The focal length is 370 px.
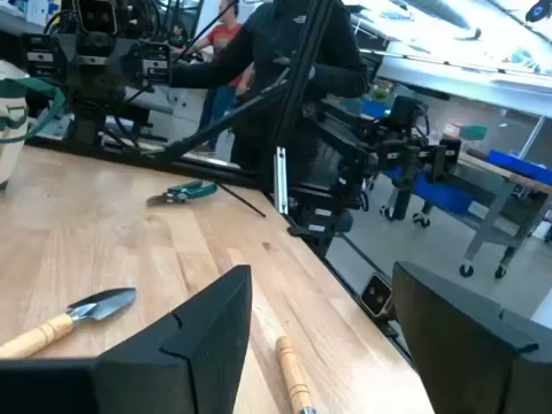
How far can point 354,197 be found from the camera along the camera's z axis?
94.0 cm

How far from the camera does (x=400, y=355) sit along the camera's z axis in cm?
41.7

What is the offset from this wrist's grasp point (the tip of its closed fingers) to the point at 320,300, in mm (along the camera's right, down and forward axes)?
(43, 98, 360)

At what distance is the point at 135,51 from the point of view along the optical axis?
1.642ft

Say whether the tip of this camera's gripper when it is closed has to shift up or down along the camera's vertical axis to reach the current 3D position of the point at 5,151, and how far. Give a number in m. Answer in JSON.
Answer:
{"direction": "up", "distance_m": 0.085}

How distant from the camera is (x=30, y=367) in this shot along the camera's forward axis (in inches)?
1.41

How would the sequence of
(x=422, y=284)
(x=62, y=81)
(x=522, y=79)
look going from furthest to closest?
(x=522, y=79)
(x=62, y=81)
(x=422, y=284)

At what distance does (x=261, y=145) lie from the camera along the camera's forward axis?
84.4 cm

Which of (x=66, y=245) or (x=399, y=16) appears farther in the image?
(x=399, y=16)

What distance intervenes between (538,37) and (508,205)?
2.83 metres

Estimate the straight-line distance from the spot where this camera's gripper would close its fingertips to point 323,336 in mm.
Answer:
321

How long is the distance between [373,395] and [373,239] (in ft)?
10.51

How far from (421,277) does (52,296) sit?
0.33 meters

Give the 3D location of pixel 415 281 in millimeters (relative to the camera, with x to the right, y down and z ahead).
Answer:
(34, 18, 89)

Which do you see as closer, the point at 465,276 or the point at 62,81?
the point at 62,81

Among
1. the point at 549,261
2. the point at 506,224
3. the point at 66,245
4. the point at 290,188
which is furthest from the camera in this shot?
the point at 549,261

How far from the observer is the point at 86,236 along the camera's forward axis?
1.404 ft

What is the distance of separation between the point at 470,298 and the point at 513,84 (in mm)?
6119

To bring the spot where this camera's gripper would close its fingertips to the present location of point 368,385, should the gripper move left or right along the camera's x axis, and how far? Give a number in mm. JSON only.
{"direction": "right", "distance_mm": 76}

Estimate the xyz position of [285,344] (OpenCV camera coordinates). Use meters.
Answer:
(0.009, 0.127, 0.343)

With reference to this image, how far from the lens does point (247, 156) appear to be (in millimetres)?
855

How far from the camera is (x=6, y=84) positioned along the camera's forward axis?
0.39 meters

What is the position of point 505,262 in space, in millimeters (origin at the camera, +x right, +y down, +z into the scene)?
(2154, 523, 3412)

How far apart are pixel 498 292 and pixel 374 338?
3.09m

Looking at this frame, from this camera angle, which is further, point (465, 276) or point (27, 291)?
point (465, 276)

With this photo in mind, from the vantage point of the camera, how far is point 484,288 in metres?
2.95

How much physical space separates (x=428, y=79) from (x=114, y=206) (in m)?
5.82
